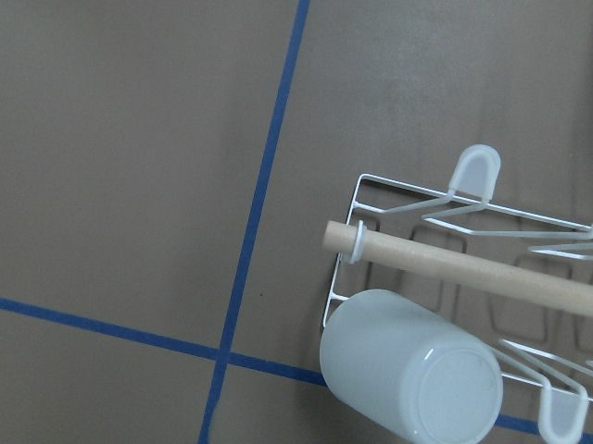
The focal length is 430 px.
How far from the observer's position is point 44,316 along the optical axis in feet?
1.233

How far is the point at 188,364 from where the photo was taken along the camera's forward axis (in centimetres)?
36.2

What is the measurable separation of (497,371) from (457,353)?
2.4 cm

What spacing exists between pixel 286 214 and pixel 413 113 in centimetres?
14.0

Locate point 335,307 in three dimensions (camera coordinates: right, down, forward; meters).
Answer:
(0.032, 0.072, 0.355)

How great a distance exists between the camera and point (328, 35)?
382mm

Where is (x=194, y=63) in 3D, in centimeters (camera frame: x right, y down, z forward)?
(-9.4, -14.3, 38.9)

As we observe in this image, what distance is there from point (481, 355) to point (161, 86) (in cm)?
33.8

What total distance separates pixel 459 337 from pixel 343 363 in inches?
2.57

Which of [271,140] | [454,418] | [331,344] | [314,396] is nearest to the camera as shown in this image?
[454,418]

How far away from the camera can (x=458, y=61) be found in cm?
37.1

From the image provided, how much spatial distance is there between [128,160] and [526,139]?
346 millimetres

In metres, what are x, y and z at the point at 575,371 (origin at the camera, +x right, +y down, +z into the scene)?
(0.220, 0.120, 0.337)

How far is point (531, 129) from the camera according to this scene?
1.183ft

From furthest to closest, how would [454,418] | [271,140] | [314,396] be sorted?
[271,140] > [314,396] > [454,418]

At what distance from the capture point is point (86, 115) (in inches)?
15.45

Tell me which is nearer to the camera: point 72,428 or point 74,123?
point 72,428

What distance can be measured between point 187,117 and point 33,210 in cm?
16.3

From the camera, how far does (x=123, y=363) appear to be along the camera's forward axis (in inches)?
14.41

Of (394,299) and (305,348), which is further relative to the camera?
(305,348)

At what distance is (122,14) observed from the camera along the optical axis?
0.400 metres

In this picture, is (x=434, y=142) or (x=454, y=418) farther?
(x=434, y=142)

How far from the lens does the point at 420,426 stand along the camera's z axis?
0.629 feet
